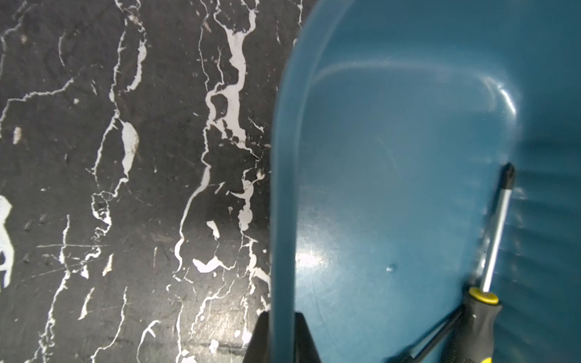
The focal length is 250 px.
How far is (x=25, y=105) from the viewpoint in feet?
0.42

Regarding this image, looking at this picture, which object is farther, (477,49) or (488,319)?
(488,319)

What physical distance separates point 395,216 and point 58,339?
0.663ft

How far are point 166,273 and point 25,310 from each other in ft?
0.24

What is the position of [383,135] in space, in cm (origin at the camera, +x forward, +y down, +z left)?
(14.3, -2.5, -5.3)

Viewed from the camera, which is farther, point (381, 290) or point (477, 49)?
point (381, 290)

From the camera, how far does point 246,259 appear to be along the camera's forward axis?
0.492 ft

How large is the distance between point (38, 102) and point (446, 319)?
270 mm

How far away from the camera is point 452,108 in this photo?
0.473 ft

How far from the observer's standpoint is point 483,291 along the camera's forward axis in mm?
165

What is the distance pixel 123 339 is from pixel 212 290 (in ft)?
0.18

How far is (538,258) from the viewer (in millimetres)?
149

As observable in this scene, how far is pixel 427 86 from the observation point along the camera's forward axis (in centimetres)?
14.0

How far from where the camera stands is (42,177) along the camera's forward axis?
0.13m

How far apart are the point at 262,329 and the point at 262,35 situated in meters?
0.14

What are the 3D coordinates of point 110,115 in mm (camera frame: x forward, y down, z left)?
(134, -33, 98)

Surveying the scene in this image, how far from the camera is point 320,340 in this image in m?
0.15

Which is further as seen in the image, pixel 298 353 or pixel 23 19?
pixel 23 19

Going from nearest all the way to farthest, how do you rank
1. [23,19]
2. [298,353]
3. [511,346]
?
[298,353] < [23,19] < [511,346]

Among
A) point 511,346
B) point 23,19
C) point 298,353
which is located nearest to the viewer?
point 298,353

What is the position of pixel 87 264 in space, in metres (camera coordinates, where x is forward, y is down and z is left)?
(0.135, 0.043, 0.113)

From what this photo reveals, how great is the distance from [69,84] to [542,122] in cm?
25.8

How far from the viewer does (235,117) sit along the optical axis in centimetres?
14.5
